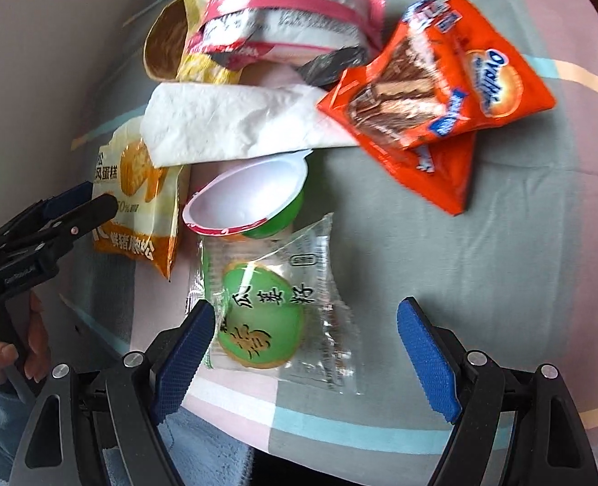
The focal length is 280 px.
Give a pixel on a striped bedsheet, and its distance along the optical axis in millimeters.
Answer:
[515, 219], 103 millimeters

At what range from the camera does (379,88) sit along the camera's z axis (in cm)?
10.1

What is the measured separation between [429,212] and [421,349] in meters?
0.063

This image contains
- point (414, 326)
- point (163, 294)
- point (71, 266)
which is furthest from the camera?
point (71, 266)

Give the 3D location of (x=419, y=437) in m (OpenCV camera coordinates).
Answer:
(0.063, 0.104, 0.112)

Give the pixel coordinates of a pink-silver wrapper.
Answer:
(283, 23)

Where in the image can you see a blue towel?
[201,473]

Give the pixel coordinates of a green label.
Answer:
[265,314]

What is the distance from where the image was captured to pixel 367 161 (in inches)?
5.17

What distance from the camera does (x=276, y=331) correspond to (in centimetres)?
11.5

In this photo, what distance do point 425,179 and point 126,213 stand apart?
0.185 m

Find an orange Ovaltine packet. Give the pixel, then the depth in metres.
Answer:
(438, 87), 0.083 metres

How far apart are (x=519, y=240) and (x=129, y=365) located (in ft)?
0.539

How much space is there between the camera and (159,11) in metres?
0.229

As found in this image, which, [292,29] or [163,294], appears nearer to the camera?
[292,29]

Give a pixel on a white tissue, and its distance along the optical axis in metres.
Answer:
[229, 123], 0.144 metres

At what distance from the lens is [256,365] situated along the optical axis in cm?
12.0

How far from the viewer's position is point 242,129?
0.143m

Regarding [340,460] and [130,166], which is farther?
[130,166]

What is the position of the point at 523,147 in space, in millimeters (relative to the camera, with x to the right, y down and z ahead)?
(113, -47, 101)

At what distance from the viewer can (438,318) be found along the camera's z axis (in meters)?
0.116

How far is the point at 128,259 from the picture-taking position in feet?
0.653
